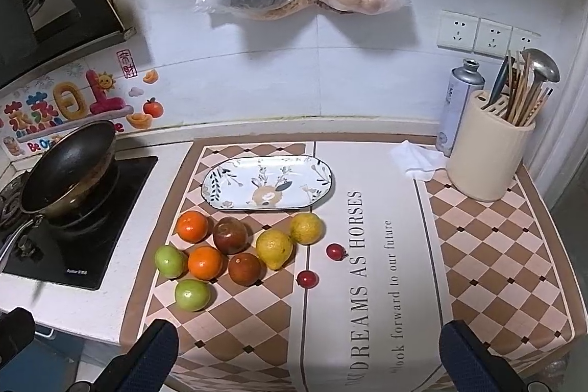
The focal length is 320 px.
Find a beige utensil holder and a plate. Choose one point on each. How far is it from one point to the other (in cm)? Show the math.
Beige utensil holder: at (487, 153), depth ≈ 52.8 cm
Plate: at (286, 181), depth ≈ 66.5 cm
Offset across the image ≈ 39.7 cm
Depth offset = 66.5 - 52.8 = 13.7 cm
Distance = sqrt(offset across the image^2 + depth offset^2) = sqrt(39.7^2 + 13.7^2) = 42.0 cm
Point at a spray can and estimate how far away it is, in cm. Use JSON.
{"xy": [464, 79], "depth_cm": 55.0}
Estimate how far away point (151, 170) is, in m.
0.739
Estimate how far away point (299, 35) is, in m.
0.578
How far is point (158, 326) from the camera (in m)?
0.101
